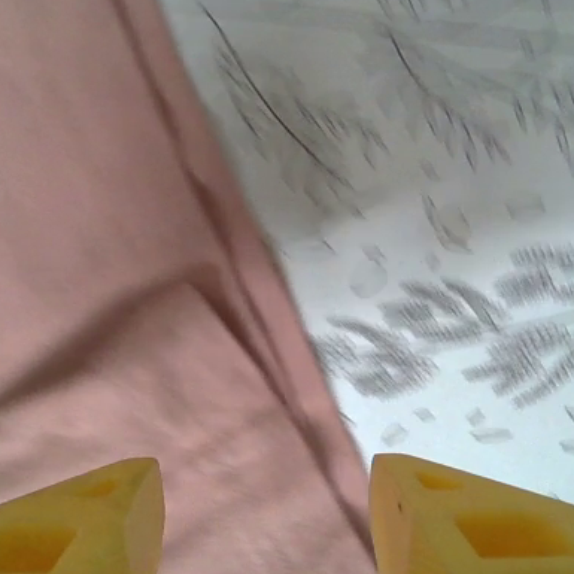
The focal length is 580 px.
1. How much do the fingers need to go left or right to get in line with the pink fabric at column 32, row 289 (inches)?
Left: 2.2 inches.
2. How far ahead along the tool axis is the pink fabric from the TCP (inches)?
Around 2.2 inches.
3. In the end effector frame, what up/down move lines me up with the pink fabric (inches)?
Up: 0.2 inches.
